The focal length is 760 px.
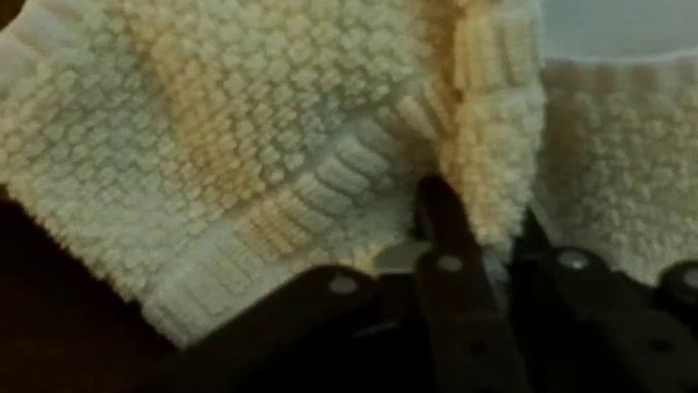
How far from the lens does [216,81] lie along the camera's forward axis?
15.7 cm

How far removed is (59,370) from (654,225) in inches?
5.03

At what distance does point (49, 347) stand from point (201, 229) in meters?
0.040

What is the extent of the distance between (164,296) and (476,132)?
0.262ft

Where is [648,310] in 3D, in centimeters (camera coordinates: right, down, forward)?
(4.1, 1.6, 10.8)

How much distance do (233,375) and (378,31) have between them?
8.0 centimetres

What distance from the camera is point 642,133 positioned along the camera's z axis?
157 millimetres

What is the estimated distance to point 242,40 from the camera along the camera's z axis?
15.4 cm

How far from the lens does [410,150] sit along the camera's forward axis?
0.536 ft

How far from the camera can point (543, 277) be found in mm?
128

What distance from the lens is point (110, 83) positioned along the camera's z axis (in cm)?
15.9

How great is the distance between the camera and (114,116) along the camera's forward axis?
0.163 meters

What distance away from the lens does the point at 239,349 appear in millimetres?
106

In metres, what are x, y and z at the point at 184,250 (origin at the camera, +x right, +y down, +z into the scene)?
(-0.037, 0.012, 0.175)

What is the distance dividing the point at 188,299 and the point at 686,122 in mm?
113

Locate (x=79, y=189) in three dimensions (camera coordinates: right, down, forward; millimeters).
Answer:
(-60, -2, 169)

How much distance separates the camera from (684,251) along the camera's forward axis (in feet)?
0.549

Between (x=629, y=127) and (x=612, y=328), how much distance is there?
66mm
